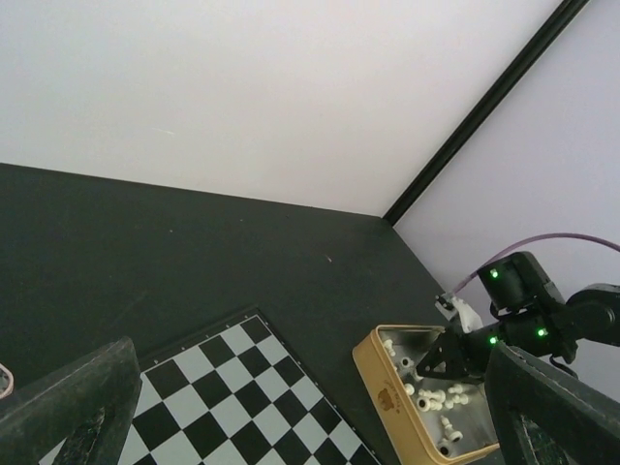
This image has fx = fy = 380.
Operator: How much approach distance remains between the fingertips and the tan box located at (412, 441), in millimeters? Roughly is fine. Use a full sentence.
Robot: Along the gripper's pointing direction, the tan box lies ahead of the fingertips by 221 mm.
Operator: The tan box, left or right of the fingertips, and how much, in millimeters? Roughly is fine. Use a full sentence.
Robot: To be in line with the tan box, the fingertips should slide 113 mm to the right.
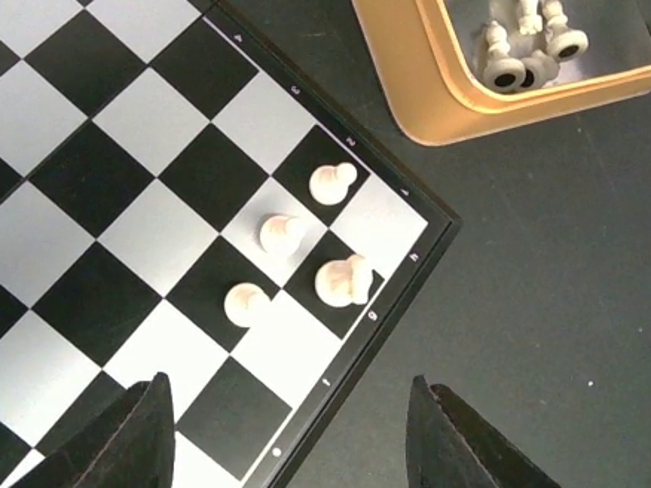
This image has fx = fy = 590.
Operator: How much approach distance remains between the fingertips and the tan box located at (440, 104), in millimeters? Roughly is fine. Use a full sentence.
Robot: Along the gripper's pointing direction, the tan box lies ahead of the fingertips by 167 mm.
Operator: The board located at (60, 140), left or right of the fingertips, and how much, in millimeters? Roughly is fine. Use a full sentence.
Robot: To be in line with the board, the fingertips should slide 85 mm to the left.
